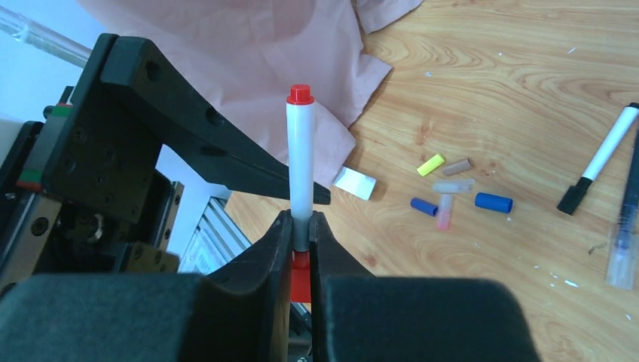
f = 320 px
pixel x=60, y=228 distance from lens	12.1 cm
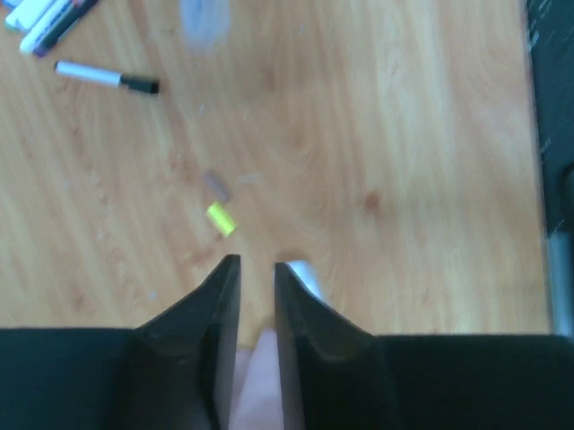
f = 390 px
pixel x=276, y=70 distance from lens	30.1 cm
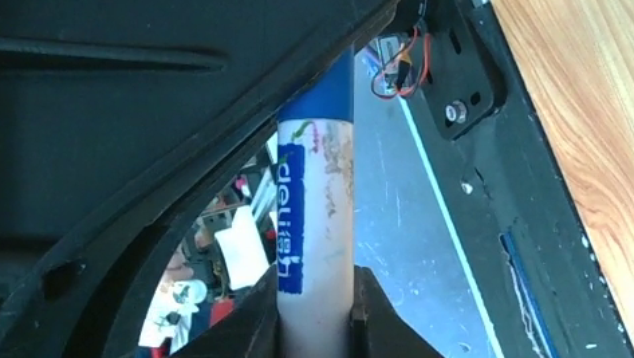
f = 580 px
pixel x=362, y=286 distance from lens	11.9 cm
